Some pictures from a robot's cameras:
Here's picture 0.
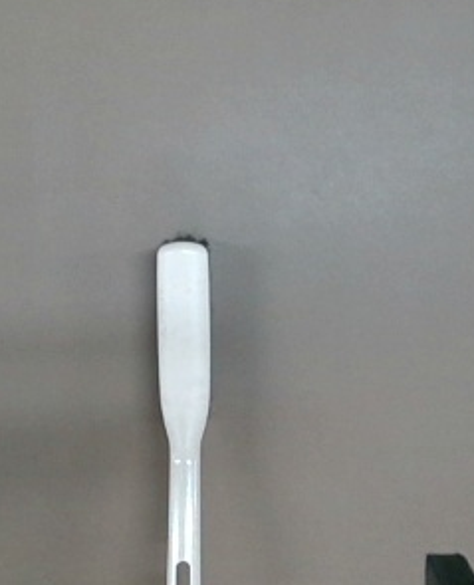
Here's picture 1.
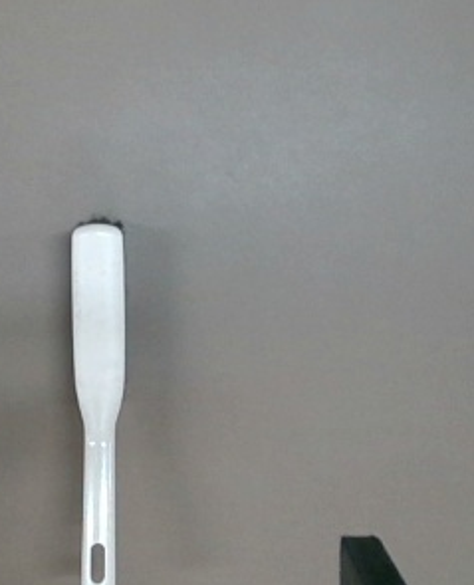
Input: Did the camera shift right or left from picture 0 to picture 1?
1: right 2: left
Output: 1
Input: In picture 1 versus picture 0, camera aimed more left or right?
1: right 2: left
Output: 1
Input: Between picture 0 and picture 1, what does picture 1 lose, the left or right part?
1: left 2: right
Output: 1
